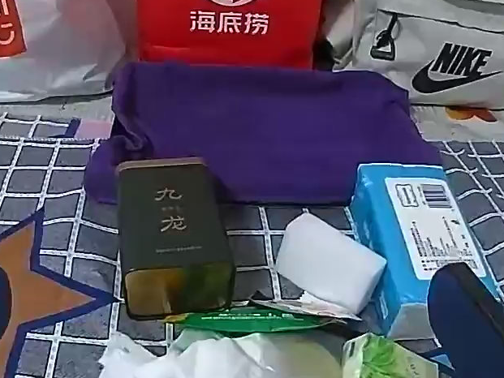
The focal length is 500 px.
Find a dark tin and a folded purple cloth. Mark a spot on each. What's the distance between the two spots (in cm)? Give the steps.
Dark tin: at (176, 238), depth ≈ 35.1 cm
Folded purple cloth: at (261, 128), depth ≈ 57.8 cm
Gap in the image plane ≈ 11.0 cm
Depth gap = 57.8 − 35.1 = 22.7 cm
Distance = √(gap in the image plane² + depth gap²) = √(11.0² + 22.7²) = 25.2 cm
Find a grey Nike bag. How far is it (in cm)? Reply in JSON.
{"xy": [439, 40], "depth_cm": 61.1}
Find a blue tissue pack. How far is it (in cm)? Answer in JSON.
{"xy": [415, 234], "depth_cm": 37.4}
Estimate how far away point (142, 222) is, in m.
0.36
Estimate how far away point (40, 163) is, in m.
0.50
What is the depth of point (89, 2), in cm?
55.2
